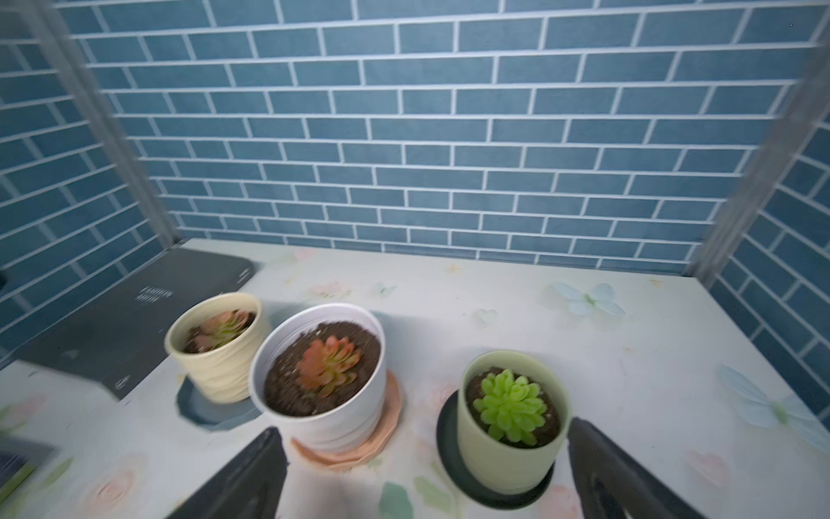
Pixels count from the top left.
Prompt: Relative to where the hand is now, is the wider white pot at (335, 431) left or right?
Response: left

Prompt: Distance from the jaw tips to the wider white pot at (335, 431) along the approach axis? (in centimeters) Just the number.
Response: 11.7

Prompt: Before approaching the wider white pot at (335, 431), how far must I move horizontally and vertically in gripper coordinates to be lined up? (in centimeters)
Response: 7.9 left / 16.1 down

